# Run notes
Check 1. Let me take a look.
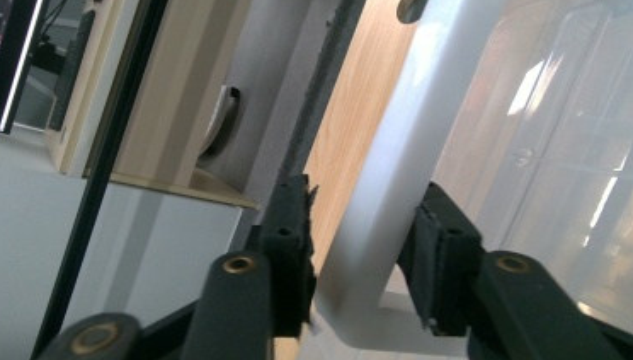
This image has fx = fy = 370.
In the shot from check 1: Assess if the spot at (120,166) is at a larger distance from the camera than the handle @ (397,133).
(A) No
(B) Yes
B
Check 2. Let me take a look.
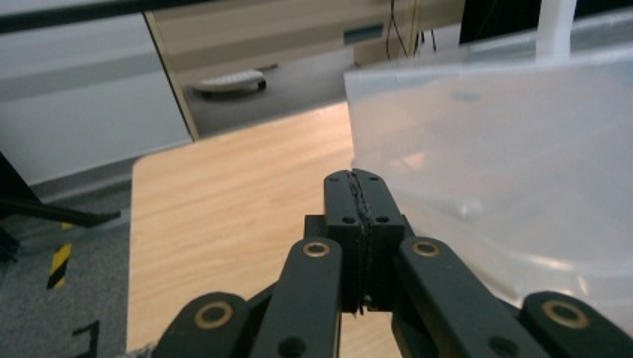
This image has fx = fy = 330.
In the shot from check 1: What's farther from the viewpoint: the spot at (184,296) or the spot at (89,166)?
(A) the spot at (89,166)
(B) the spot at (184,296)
B
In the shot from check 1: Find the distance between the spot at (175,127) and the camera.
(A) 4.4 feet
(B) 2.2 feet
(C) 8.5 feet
A
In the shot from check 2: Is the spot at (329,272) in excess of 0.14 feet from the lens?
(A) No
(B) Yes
B
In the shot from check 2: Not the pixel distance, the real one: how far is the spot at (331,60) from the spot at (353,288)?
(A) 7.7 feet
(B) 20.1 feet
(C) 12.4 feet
A
